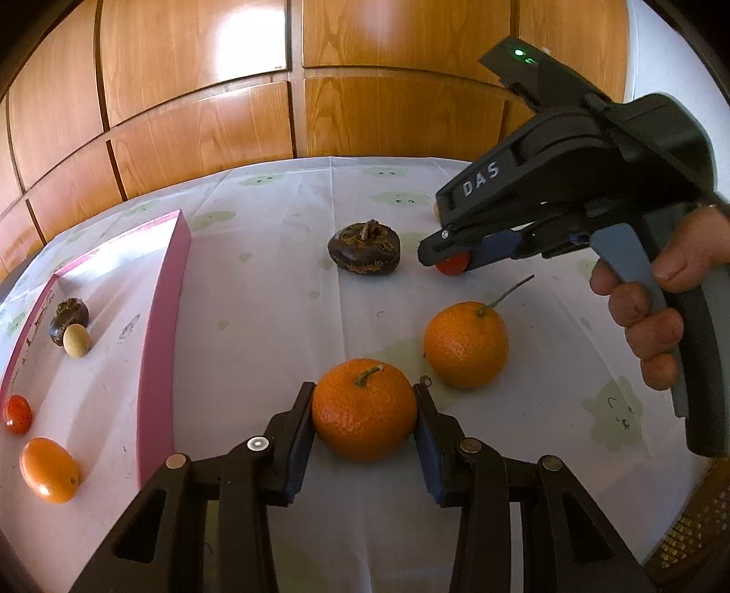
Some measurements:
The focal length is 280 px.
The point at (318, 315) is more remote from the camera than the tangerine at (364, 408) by 74 millimeters.
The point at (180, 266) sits 179 millimeters from the camera.
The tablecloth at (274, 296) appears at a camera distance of 171 millimeters.
